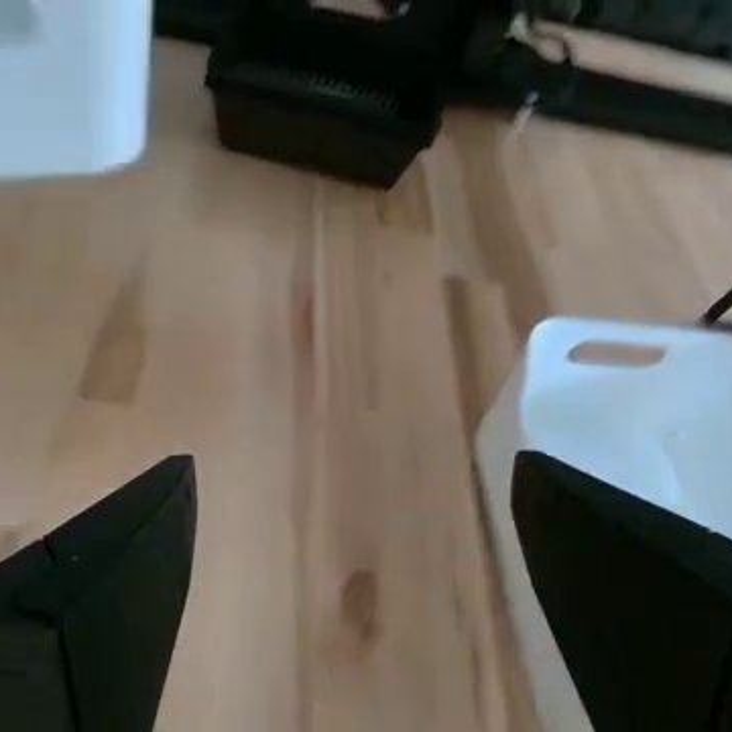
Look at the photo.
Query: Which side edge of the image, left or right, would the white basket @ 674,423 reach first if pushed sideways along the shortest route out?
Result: right
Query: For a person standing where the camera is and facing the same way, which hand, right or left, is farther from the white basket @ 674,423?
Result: left
